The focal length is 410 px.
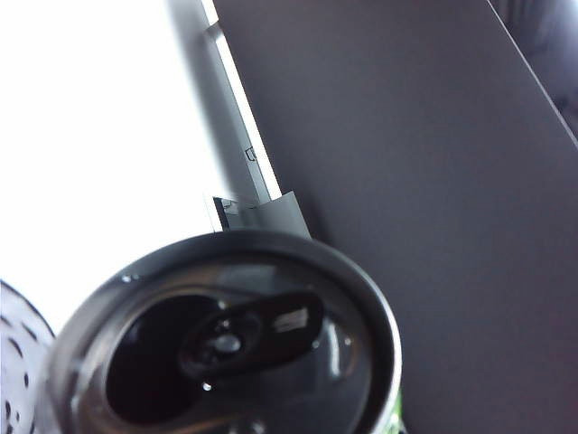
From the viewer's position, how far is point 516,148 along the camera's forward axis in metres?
0.420

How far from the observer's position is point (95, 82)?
0.355 metres

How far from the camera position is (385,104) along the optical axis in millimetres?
484

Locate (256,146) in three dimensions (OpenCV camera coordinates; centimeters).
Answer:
(-5.1, -9.5, 56.5)

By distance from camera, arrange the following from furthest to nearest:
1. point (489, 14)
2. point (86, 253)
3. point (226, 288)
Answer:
point (489, 14)
point (86, 253)
point (226, 288)

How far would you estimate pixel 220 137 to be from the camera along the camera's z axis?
51.3 centimetres

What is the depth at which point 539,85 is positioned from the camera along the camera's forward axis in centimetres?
41.9

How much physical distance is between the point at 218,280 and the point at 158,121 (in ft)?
1.237

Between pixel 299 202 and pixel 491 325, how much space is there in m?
0.251

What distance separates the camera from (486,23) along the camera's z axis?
448mm

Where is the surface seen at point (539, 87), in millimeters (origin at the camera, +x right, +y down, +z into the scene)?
(249, -130, 418)

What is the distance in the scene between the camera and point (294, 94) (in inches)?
21.24

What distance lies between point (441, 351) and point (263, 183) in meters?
0.294

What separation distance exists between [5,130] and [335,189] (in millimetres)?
333

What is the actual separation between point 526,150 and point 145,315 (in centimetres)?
44.1

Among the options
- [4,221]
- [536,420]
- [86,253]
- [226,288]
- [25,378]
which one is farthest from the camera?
[536,420]

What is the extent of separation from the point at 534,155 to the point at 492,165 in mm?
38

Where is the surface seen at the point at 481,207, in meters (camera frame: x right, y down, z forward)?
(0.194, -0.008, 0.426)

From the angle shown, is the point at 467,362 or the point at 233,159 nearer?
the point at 467,362

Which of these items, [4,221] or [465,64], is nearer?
[4,221]

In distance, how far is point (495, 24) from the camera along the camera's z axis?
0.444 metres

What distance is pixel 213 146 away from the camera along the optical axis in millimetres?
488
